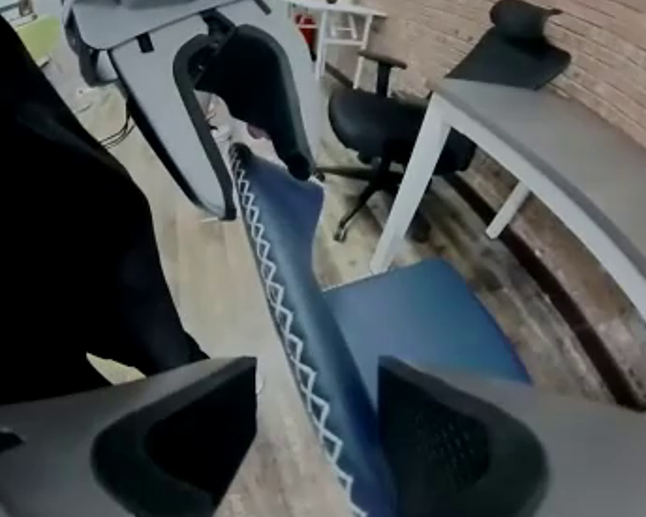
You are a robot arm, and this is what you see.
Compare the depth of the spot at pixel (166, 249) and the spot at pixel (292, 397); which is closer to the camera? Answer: the spot at pixel (292, 397)
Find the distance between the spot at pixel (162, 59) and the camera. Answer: 3.8 inches
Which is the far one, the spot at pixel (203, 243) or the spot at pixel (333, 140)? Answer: the spot at pixel (333, 140)
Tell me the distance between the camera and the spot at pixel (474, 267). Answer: 46.3 inches
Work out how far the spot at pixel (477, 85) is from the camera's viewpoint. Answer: 22.6 inches
